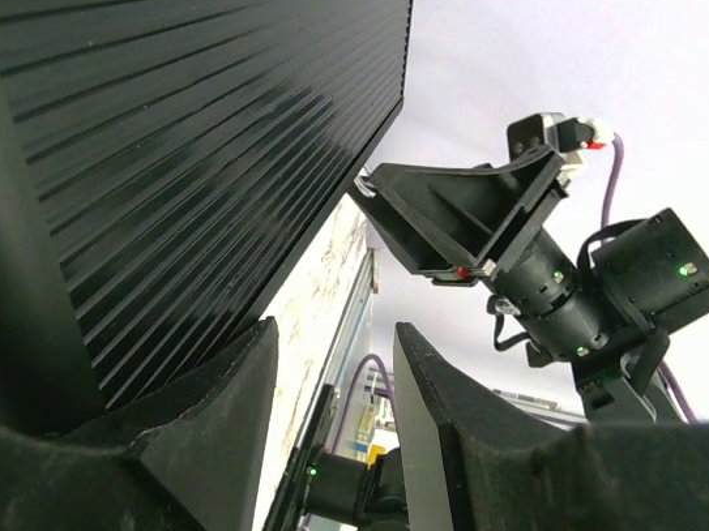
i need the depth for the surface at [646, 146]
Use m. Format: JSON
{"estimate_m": 0.499}
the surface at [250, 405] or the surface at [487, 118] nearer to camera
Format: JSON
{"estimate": "surface at [250, 405]"}
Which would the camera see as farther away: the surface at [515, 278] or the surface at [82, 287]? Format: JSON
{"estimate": "surface at [515, 278]"}
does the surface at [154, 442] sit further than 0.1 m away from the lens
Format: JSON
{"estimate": false}
